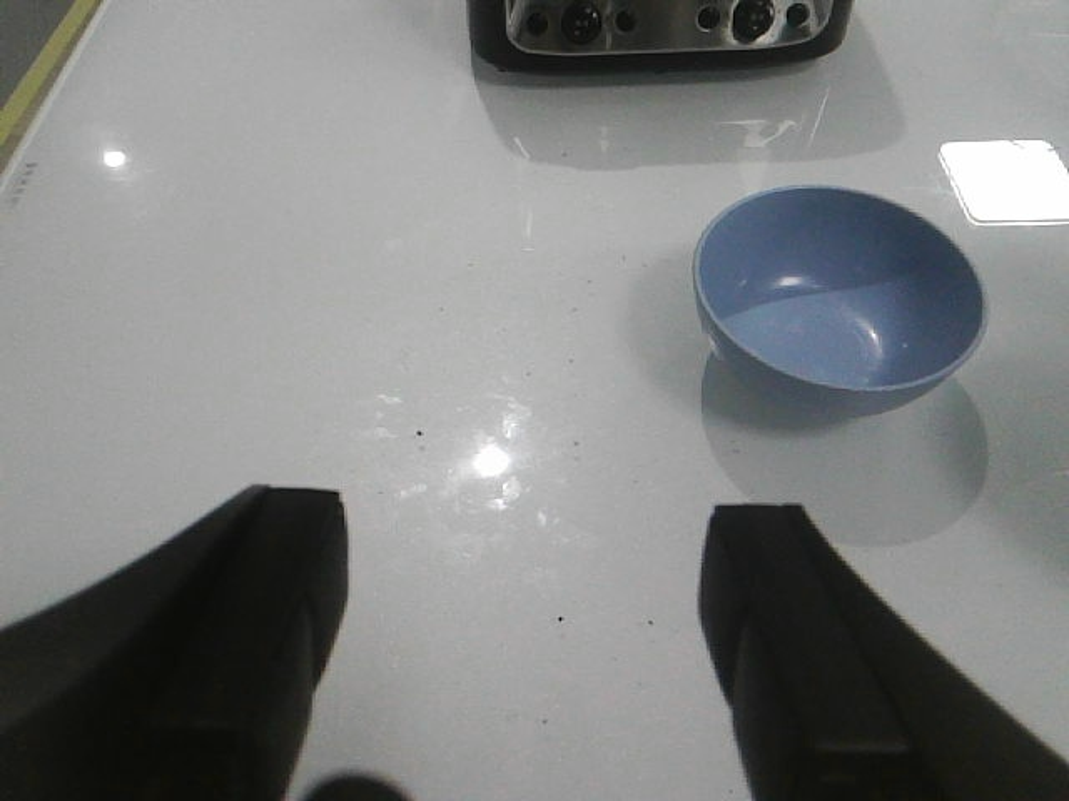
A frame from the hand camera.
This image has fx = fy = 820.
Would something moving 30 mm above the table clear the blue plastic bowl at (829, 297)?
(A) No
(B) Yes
A
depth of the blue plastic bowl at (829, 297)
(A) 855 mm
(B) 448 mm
B
